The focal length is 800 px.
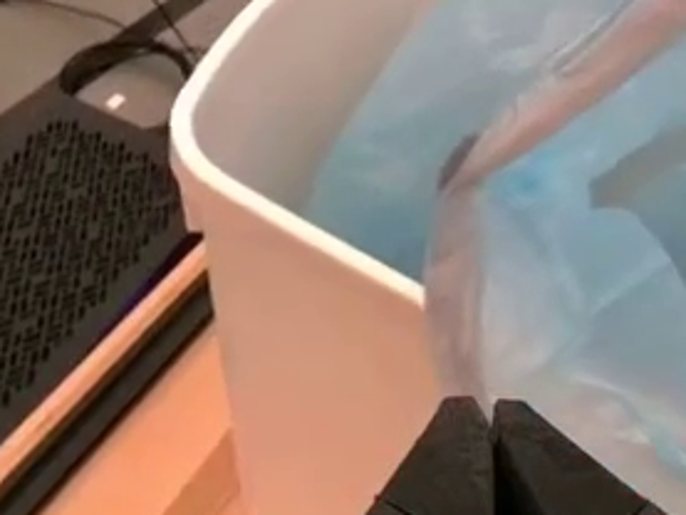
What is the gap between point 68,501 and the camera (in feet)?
1.424

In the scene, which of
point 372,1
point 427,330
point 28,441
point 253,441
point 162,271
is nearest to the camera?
point 427,330

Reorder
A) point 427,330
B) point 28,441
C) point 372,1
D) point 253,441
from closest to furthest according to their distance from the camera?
point 427,330, point 372,1, point 253,441, point 28,441

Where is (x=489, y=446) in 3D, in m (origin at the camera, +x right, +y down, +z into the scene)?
(0.016, 0.021, 0.087)

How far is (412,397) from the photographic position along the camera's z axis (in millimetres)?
221

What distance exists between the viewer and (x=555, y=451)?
8.4cm

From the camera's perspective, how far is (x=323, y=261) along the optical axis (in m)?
0.193

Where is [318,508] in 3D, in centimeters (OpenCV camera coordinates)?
(-1.0, 10.4, 32.8)

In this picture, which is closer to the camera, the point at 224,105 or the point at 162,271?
the point at 224,105

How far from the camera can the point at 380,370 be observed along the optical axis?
0.726 ft

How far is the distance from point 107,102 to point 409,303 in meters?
1.749

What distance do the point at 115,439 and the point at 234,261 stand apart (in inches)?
10.81

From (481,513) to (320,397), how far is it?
188 mm

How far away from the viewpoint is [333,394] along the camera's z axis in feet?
0.819

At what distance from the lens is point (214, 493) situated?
44.4 centimetres

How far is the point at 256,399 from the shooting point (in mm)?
289

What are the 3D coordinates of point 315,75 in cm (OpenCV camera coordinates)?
(-0.8, -6.0, 27.3)

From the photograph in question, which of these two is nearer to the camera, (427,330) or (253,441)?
(427,330)

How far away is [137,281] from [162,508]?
0.419m

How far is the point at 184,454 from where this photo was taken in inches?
18.00

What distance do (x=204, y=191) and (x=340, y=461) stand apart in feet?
0.413

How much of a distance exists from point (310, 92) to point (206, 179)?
8.6 cm
